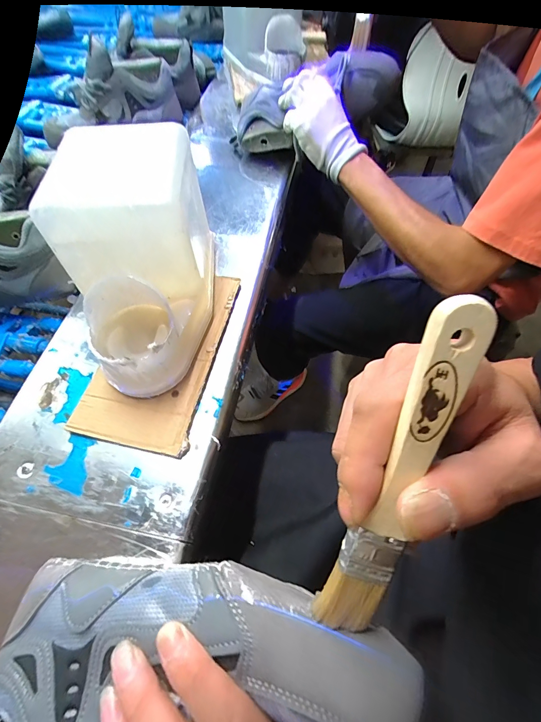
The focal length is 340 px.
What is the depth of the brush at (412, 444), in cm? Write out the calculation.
Edges: (474, 295), (337, 630)
Physical size across the line of sight ≈ 15.3 cm
Size in the image = √((474 − 337)² + (630 − 295)²) = 362 px
Distance from the camera = focal length × physical size / size in the image = 340 × 15.3 / 362 = 14.4 cm
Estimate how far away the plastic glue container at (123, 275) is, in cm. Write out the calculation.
Edges: (89, 126), (155, 396)
Physical size across the line of sight ≈ 30.6 cm
Size in the image = √((155 − 89)² + (396 − 126)²) = 278 px
Distance from the camera = focal length × physical size / size in the image = 340 × 30.6 / 278 = 37.4 cm
